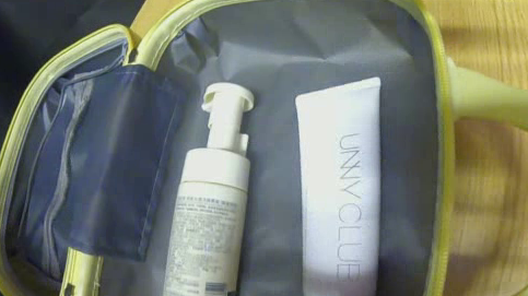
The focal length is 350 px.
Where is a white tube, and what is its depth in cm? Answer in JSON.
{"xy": [340, 110], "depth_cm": 22.0}
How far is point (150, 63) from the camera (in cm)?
24.4
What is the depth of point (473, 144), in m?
0.19
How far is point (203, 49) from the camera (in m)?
0.26
